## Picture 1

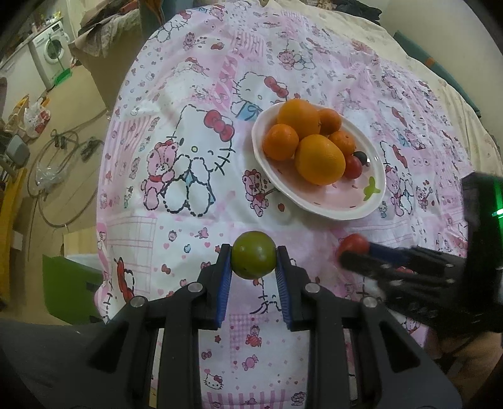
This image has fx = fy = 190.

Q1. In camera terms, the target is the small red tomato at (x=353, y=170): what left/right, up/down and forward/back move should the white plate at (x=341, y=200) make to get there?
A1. right: 0.024 metres, up: 0.040 metres, forward: 0.007 metres

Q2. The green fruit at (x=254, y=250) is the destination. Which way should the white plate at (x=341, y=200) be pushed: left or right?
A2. left

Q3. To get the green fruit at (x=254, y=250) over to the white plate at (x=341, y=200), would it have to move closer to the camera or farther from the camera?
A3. farther

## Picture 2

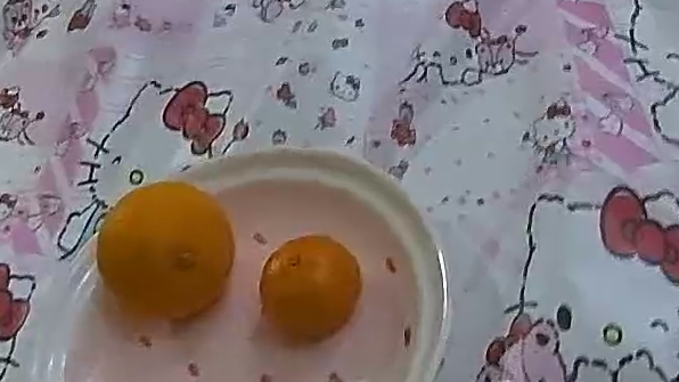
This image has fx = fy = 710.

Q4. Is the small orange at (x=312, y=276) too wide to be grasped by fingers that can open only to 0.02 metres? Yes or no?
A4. yes

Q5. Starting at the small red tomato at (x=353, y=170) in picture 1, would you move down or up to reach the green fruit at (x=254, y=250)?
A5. down

